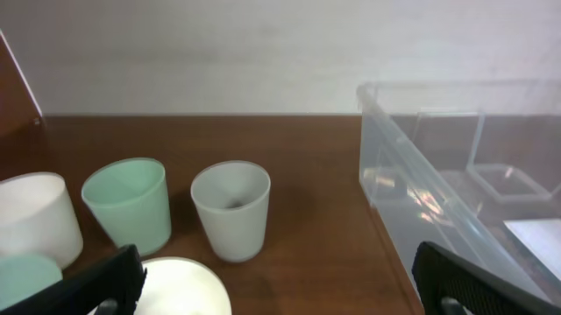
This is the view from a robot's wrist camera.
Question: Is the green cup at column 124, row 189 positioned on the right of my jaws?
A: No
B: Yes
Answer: A

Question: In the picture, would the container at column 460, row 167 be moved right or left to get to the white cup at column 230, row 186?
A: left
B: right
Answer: A

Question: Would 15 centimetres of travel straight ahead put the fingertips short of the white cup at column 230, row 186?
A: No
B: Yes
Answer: B

